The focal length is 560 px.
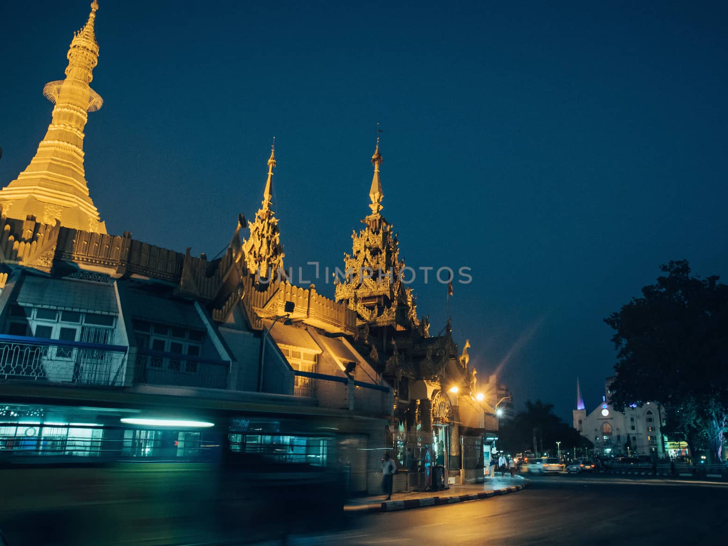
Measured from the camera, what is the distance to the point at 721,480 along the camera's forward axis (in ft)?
118

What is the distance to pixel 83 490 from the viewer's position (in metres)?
7.30

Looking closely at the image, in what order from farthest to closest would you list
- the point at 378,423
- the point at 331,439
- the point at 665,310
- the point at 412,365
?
1. the point at 665,310
2. the point at 412,365
3. the point at 378,423
4. the point at 331,439

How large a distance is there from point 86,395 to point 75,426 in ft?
1.36

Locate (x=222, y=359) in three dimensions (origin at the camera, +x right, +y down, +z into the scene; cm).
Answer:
(-534, 328, 2108)

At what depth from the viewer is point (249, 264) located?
45.0 m

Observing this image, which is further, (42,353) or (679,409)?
(679,409)

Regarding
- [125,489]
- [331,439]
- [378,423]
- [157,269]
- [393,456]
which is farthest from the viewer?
[393,456]

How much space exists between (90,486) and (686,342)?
136 feet

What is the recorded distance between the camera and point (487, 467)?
45.5 metres

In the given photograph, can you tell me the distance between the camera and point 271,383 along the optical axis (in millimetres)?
23241

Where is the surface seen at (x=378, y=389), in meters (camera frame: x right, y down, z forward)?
(0.72, 5.66, 27.06)

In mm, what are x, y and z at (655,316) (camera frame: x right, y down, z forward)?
(22039, 3292, 42295)

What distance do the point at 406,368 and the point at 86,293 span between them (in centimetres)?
1706

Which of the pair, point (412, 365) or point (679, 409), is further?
point (679, 409)

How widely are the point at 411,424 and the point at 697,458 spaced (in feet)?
122

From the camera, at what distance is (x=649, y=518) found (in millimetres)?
13756

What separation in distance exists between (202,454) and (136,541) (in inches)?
53.4

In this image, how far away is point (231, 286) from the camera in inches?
916

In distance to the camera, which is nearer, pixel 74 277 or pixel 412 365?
pixel 74 277

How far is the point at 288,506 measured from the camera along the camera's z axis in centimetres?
908

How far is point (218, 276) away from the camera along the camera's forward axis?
22.8m

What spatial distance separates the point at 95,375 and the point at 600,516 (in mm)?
15316
